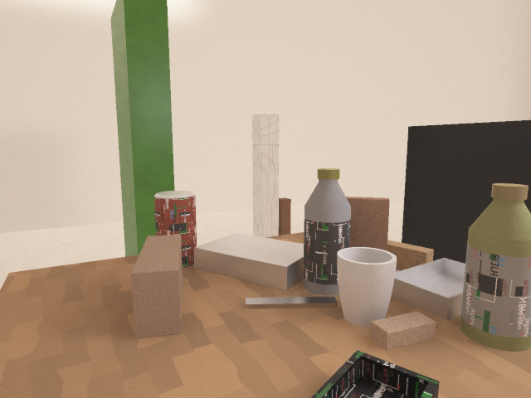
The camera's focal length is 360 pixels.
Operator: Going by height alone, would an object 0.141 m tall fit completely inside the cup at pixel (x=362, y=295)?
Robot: Nope
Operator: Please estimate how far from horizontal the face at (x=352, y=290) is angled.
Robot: 83 deg
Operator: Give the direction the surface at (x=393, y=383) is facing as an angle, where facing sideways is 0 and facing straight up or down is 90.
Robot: 0 deg
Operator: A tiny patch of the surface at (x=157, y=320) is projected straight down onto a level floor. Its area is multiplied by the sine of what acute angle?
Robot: 0 deg
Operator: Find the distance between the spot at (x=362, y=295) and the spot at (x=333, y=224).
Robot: 0.109 m
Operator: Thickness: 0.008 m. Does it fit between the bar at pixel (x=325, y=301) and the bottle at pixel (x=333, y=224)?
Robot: Yep
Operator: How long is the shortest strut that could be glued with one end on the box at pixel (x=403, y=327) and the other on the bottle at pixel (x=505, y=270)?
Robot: 0.037 m
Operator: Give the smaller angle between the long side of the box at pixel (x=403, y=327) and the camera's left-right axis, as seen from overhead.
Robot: 22 deg
